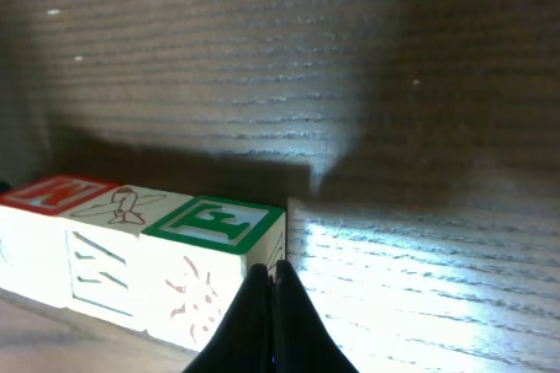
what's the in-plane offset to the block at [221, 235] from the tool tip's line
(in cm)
1.0 centimeters to the left, then 1.0 centimeters up
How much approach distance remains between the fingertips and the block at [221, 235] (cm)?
1.0 centimeters
